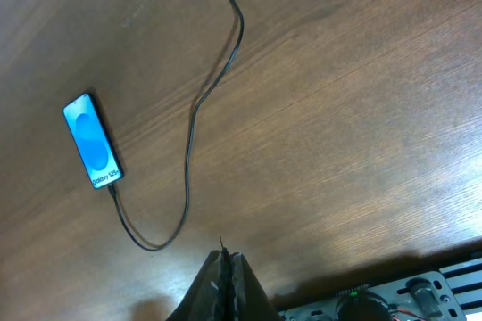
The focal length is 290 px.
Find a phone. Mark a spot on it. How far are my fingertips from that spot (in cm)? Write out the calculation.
Where the fingertips would meet: pixel (228, 266), depth ≈ 9.5 cm
Phone: pixel (100, 160), depth ≈ 50.1 cm
Forward = object depth - fingertip depth = 50.1 - 9.5 = 40.6 cm
Right of the fingertips ≈ -22.4 cm
Down from the fingertips ≈ -3.4 cm
Distance = √(forward² + right² + down²) = √(40.6² + (-22.4)² + (-3.4)²) = 46.5 cm
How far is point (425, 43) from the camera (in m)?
0.313
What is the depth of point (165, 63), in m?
0.435
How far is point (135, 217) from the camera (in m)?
0.503
